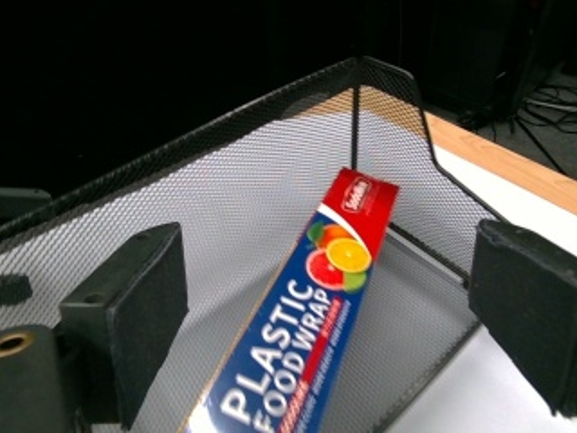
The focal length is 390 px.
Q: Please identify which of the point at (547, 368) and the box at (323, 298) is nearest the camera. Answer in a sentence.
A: The point at (547, 368) is closest.
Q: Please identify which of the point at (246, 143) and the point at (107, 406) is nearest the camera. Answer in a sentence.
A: The point at (107, 406) is closest.
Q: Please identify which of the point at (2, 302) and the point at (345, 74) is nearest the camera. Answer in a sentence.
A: The point at (2, 302) is closest.
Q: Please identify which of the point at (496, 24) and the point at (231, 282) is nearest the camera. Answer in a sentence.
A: The point at (231, 282) is closest.
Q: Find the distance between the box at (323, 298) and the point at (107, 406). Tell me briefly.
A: 16.3 centimeters or so.
